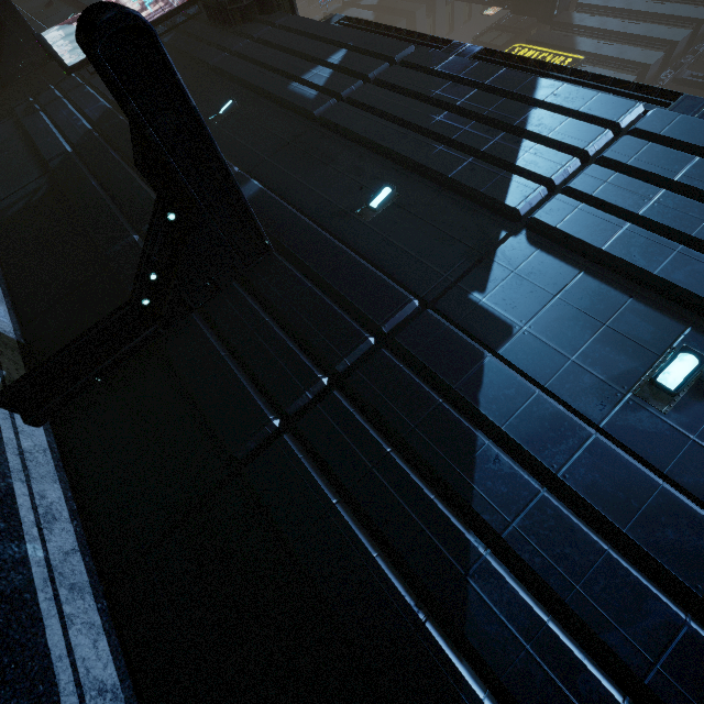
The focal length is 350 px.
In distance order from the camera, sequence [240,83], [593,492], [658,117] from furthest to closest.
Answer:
[240,83]
[658,117]
[593,492]

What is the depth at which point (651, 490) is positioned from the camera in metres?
3.76

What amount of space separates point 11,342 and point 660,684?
10563mm

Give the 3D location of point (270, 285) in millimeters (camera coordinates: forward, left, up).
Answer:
(6316, 1471, 1194)

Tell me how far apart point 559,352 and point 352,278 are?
332cm

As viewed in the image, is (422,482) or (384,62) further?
(384,62)

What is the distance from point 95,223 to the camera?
8.45 m

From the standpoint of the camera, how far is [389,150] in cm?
753

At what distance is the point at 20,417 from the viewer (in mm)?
5625

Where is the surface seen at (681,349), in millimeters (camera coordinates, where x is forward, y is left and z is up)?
(4465, -4179, 35)

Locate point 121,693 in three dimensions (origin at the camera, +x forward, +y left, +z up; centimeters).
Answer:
(388, 254, -377)

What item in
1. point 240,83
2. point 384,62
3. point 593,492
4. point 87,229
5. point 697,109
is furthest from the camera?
point 240,83

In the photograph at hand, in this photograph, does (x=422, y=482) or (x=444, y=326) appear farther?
(x=444, y=326)

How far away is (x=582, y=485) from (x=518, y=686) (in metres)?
2.01

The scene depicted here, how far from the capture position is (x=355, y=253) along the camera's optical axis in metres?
6.73

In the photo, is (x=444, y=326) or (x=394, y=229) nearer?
(x=444, y=326)

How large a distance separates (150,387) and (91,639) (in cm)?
338

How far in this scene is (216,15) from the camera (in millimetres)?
13000

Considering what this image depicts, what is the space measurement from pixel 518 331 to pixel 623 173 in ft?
12.0

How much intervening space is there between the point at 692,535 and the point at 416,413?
2974 millimetres

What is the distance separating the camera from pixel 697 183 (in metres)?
5.51

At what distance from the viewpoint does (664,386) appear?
4.32 meters

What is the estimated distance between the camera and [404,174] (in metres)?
7.35
